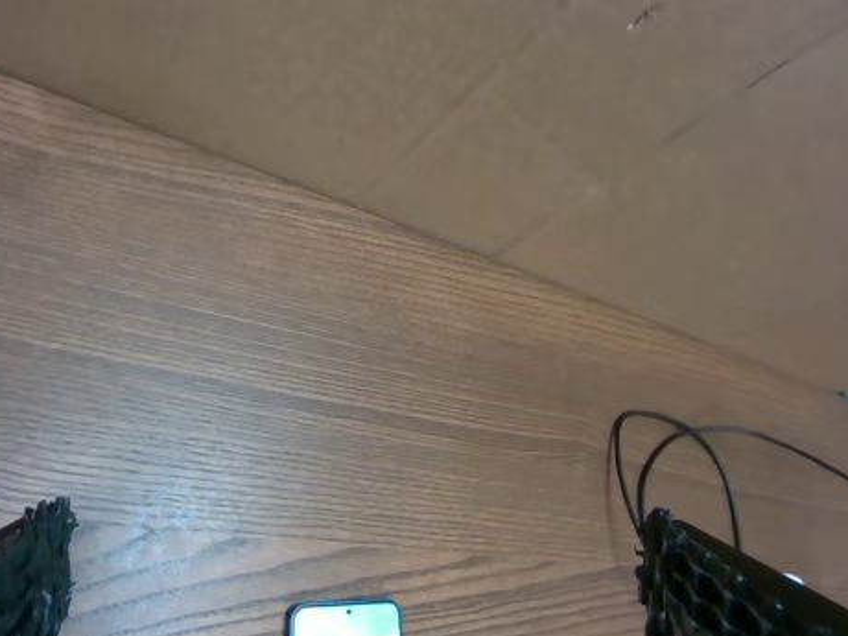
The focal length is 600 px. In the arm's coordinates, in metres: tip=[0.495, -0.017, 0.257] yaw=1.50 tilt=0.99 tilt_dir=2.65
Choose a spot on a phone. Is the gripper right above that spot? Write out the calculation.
Phone: at (343, 633)
Going straight down, the gripper lands at: (82, 574)
Error right in the picture: about 0.147 m
Error up in the picture: about -0.029 m
Picture right, in the arm's axes = (cos(yaw), sin(yaw)) = (cos(1.50), sin(1.50)) = (0.071, 0.997)
Picture up, in the arm's axes = (-sin(yaw), cos(yaw)) = (-0.997, 0.071)
Move = error right * picture right + error up * picture up = 0.147 * (0.071, 0.997) + (-0.029) * (-0.997, 0.071) = (0.039, 0.144) m
Target = tip + move = (0.495, -0.017) + (0.039, 0.144) = (0.534, 0.127) m
Distance to move = sqrt(0.039^2 + 0.144^2) = 0.149 m
Lined up (within 0.02 m)? 0.149 >= 0.02, so no
